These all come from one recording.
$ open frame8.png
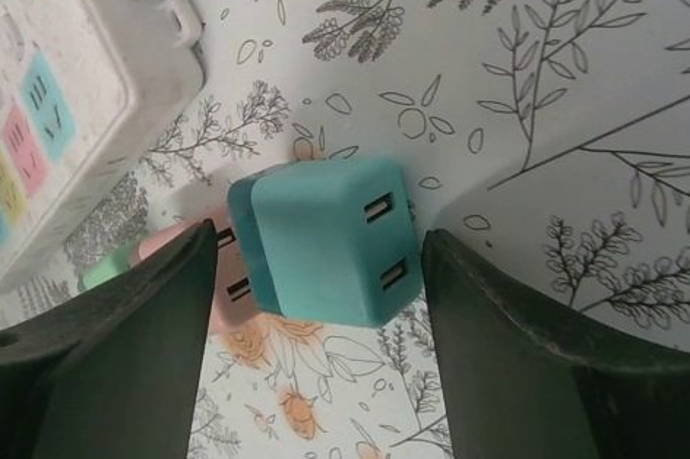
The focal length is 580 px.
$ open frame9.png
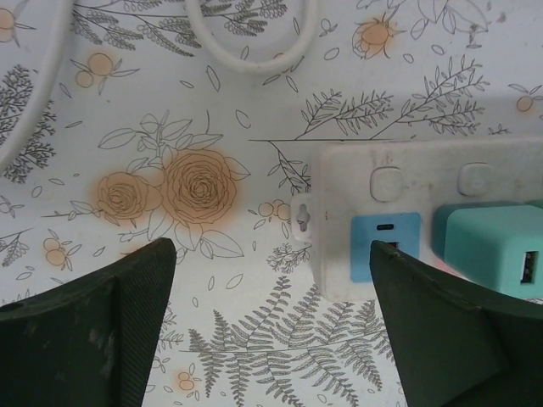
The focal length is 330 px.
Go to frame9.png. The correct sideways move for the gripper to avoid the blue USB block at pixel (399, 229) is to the left.
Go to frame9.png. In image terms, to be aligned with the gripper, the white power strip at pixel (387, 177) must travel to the left.
